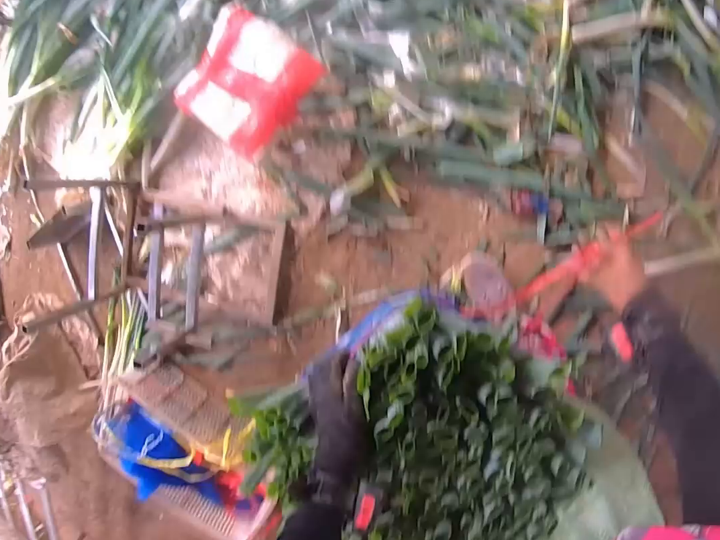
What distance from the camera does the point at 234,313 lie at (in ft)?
3.861

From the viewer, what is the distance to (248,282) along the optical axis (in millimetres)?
1160

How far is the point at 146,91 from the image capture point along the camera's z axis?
980 millimetres

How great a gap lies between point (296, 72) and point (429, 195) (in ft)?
1.524

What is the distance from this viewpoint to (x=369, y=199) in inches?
41.50

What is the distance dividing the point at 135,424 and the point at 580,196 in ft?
4.784

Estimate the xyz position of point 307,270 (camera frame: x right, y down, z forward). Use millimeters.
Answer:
(-144, 3, 1121)

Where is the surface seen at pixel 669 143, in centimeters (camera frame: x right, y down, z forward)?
(86.1, -35.3, 88.0)

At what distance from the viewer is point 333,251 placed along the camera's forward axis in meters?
1.113

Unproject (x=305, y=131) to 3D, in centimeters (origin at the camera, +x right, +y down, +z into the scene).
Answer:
(-15.2, -35.8, 104.2)

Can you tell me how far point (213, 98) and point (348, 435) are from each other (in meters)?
0.723

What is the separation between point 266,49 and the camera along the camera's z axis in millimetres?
774

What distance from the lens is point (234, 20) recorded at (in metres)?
0.777

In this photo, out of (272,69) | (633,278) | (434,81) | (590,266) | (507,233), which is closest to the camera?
(633,278)

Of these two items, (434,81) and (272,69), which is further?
(434,81)

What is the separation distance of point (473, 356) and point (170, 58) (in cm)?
107.1

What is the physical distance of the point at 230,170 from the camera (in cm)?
111.5

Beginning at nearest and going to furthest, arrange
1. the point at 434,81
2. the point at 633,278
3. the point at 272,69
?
the point at 633,278, the point at 272,69, the point at 434,81

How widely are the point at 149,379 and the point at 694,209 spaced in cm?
173.6

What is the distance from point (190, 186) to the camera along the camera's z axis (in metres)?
1.130

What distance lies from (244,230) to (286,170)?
21.1cm

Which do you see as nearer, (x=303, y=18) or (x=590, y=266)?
(x=590, y=266)

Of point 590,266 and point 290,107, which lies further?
point 290,107
